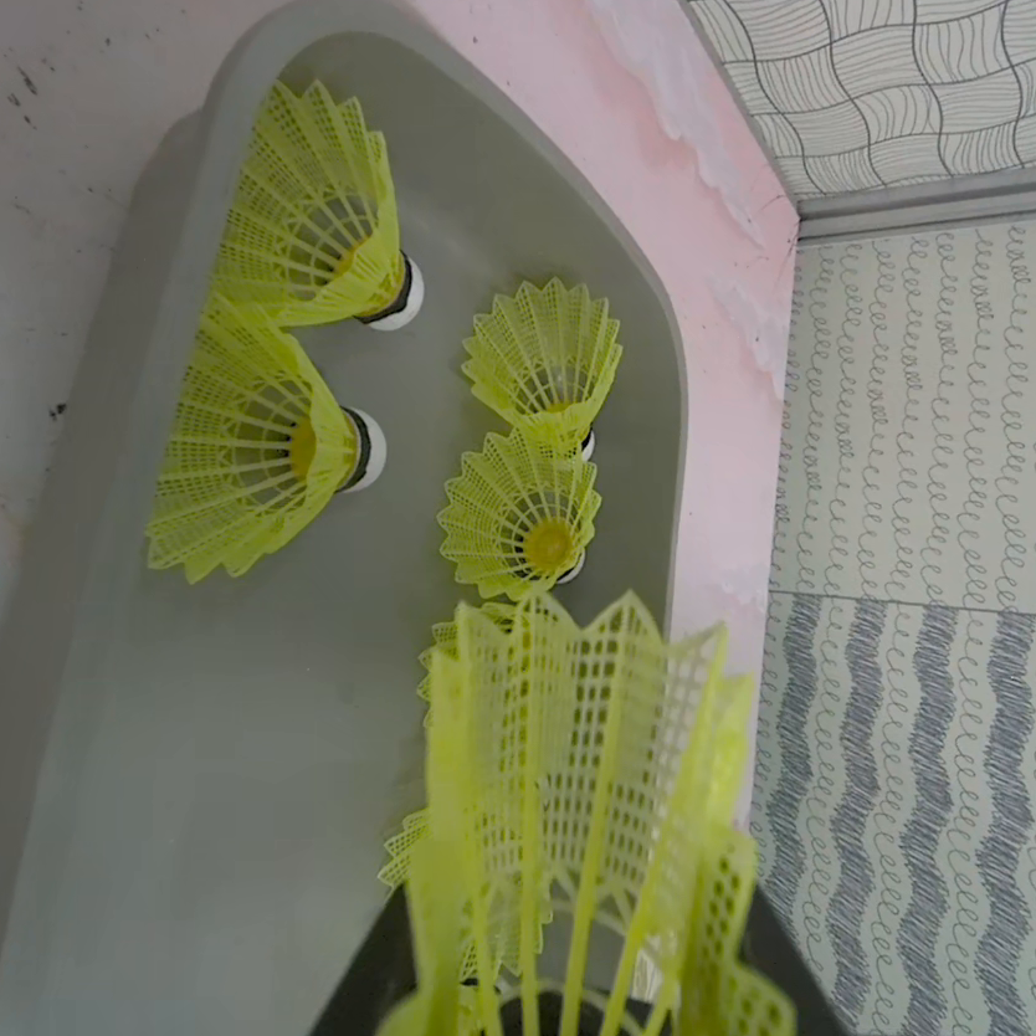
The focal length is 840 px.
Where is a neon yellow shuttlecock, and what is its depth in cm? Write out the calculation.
Location: (538, 367)
Endpoints: (508, 423), (577, 285)
Size in pixels = sqrt((577 - 508)**2 + (423 - 285)**2) = 154 px
Actual size ~ 6.2 cm
Distance from the camera = focal length * actual size / size in pixels = 840 * 6.2 / 154 = 33.8 cm
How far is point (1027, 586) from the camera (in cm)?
66.9
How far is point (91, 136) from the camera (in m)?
0.213
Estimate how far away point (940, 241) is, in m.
0.767
